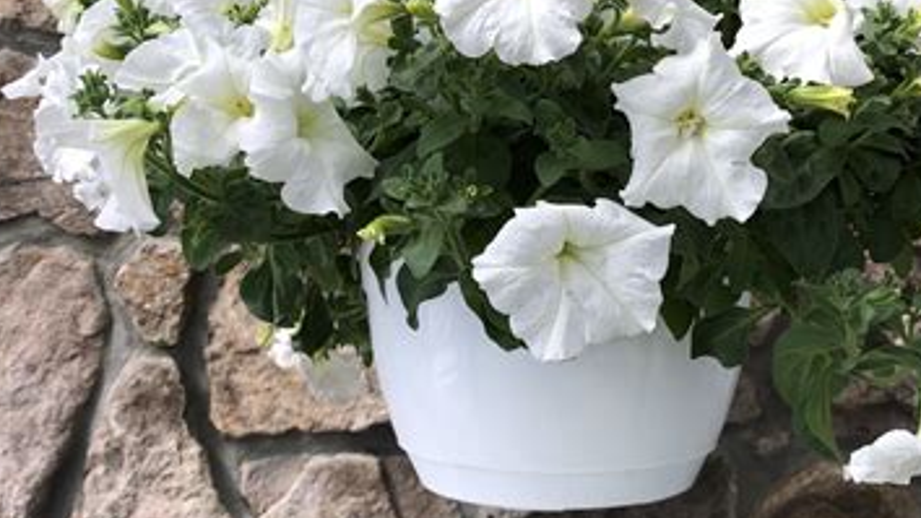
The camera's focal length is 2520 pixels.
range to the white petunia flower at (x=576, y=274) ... 5 ft
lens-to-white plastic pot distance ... 5 ft
